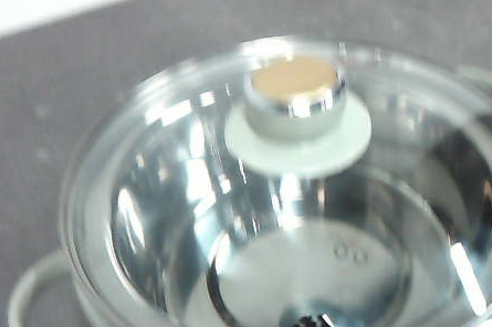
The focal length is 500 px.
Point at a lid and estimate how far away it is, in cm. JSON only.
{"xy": [390, 231], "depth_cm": 34.7}
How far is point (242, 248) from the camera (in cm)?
35.3
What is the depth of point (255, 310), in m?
0.33
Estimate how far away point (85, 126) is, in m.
0.52
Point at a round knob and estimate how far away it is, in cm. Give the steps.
Pixel: (295, 97)
Edges: (247, 101), (344, 95)
Size in pixels = √((344 − 247)² + (101 − 95)²) = 97 px
True size ≈ 4.3 cm
Distance = focal length × true size ÷ size in pixels = 500 × 4.3 ÷ 97 = 22.2 cm
